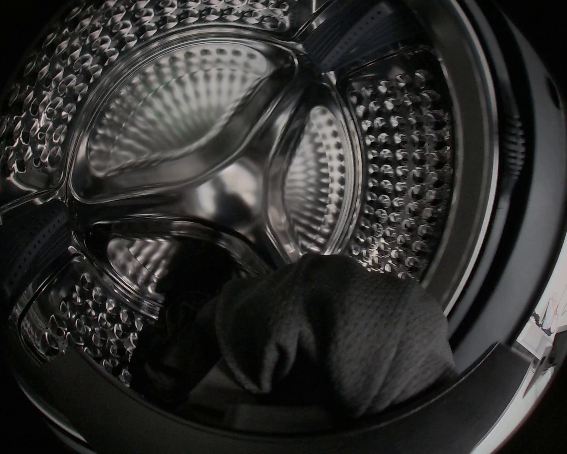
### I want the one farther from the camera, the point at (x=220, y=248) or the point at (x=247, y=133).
the point at (x=220, y=248)

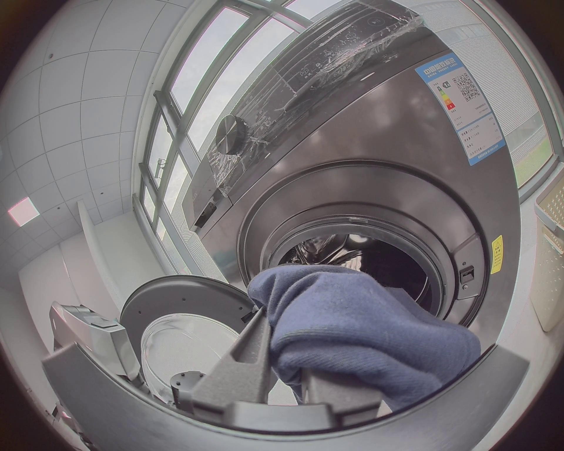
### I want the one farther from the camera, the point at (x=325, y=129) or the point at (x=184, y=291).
the point at (x=184, y=291)

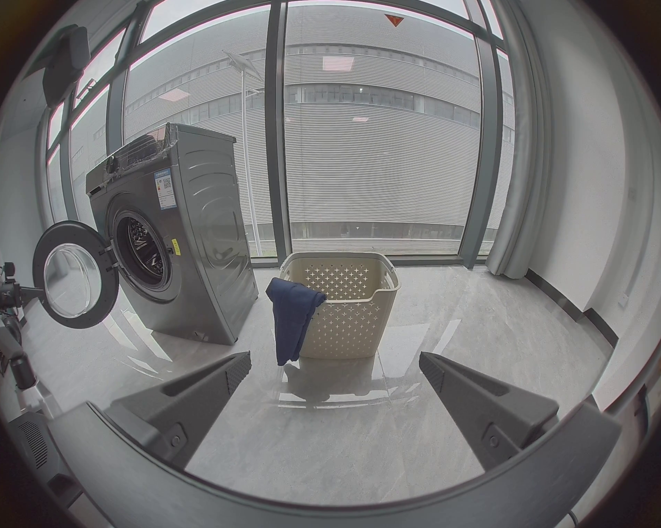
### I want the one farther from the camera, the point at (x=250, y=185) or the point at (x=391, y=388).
the point at (x=250, y=185)

